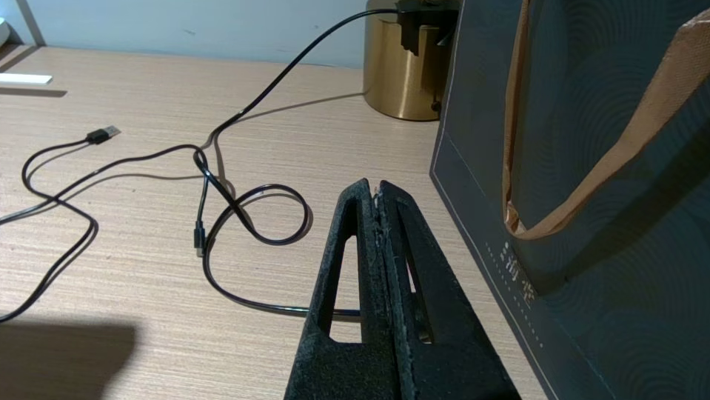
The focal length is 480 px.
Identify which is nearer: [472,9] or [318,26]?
[472,9]

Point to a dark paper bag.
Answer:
(637,166)

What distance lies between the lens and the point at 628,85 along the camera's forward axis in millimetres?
220

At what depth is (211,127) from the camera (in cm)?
53.6

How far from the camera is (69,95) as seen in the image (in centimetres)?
57.4

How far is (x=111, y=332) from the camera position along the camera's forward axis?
337 mm

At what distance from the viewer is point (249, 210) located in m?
0.442

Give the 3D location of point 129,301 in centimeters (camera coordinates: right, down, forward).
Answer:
(-17.4, 7.9, 35.8)

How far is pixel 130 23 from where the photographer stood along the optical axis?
64.1cm

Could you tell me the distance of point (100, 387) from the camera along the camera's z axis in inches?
12.01

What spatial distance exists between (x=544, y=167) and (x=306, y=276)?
7.84 inches

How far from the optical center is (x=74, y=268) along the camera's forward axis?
0.378 meters

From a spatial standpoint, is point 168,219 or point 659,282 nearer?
point 659,282

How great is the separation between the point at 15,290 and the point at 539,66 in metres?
0.408

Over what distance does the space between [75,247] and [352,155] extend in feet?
0.915

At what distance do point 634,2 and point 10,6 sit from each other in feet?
2.470

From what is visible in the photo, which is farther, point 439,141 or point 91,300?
point 439,141

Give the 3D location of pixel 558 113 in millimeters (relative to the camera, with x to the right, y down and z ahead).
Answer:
(113, -48, 271)
